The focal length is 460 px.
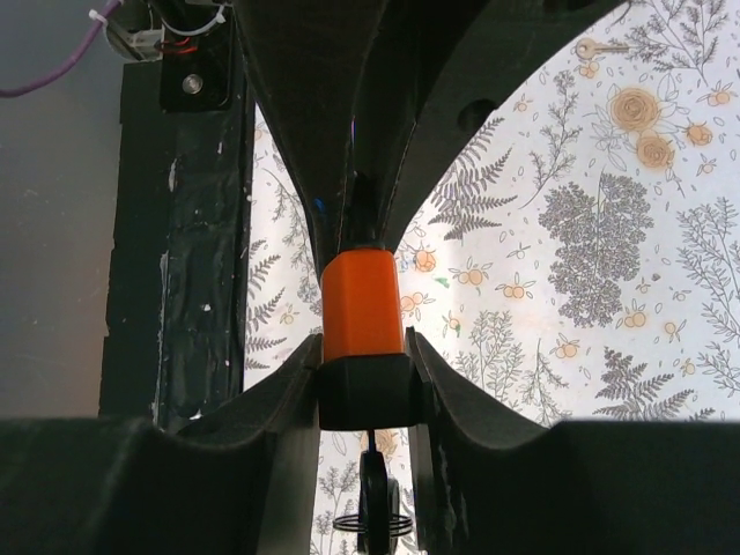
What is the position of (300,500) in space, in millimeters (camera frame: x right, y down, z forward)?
(-13, 40, 83)

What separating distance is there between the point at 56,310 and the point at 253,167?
22.8 centimetres

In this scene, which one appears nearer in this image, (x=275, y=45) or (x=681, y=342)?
(x=275, y=45)

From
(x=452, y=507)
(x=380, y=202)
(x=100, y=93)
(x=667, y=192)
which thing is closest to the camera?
(x=452, y=507)

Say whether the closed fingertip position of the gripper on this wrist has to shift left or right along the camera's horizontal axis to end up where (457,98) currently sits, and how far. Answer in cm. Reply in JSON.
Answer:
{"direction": "right", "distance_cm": 1.9}

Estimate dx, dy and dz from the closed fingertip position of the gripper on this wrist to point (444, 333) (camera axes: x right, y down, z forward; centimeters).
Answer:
(6.2, 2.3, 22.5)

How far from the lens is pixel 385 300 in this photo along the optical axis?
0.113 metres

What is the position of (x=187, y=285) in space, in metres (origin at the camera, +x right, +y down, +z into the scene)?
(-0.164, 0.002, 0.407)

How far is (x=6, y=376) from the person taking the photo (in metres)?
0.415

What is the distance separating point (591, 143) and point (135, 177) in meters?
0.413

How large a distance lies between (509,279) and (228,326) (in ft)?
0.801

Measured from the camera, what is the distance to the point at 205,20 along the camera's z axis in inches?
16.92

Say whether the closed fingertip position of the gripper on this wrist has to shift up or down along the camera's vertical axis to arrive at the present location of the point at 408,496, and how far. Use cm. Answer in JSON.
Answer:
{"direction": "down", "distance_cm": 15.0}

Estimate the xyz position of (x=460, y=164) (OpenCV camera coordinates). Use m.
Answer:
(0.079, -0.102, 0.395)

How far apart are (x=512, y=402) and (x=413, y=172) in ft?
0.971

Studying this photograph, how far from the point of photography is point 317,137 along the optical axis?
3.80 inches

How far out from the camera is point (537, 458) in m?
0.039

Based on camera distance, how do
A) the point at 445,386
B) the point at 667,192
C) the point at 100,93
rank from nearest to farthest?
the point at 445,386 < the point at 667,192 < the point at 100,93

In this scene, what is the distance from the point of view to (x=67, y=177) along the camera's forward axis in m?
0.438

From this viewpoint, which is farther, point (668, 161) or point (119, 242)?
point (119, 242)

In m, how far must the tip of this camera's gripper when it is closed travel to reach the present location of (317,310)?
0.241

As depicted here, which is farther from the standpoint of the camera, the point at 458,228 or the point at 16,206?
the point at 16,206

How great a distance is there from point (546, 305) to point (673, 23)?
10.75 inches

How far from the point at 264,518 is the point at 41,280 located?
471 millimetres

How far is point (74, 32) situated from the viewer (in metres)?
0.462

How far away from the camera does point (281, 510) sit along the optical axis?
7.0 centimetres

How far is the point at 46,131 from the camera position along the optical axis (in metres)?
0.448
